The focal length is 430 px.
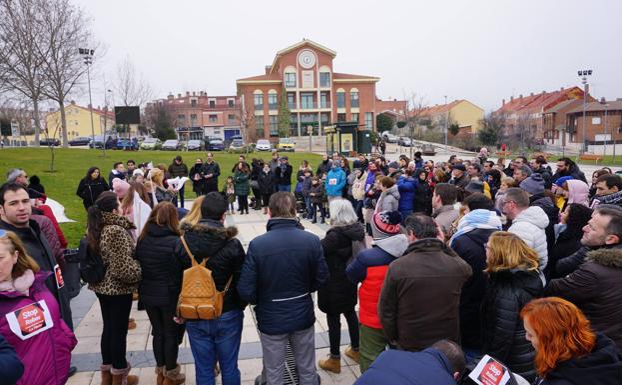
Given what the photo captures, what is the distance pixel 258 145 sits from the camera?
4147 cm

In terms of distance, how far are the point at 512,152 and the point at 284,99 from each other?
27.9 m

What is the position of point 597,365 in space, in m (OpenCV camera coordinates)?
(1.33, 0.80, 1.99)

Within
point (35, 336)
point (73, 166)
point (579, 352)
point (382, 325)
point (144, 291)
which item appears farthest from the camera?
point (73, 166)

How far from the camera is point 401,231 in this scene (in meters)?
3.87

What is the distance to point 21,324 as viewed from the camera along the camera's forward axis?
2430mm

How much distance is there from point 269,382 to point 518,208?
289 cm

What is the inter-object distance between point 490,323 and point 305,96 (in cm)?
5561

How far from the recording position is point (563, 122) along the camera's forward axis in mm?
62656

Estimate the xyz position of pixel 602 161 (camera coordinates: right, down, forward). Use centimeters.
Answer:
(2232, -237, 3281)

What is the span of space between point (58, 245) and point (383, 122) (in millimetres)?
61083

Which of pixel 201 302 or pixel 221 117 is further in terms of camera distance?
pixel 221 117

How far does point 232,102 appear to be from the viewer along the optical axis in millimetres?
77250

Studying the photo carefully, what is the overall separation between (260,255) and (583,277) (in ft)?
7.53

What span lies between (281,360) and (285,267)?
833 millimetres

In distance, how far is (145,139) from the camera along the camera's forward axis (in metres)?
43.8

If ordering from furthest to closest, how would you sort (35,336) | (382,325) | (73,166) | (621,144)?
(621,144) > (73,166) > (382,325) > (35,336)

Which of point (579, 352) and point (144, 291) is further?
point (144, 291)

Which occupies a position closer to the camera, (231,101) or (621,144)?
(621,144)

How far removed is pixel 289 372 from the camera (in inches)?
169

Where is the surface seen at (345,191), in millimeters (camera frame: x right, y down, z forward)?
(964, -28, 11828)

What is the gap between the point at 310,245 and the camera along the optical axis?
3.47 meters

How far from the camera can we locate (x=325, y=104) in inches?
2267
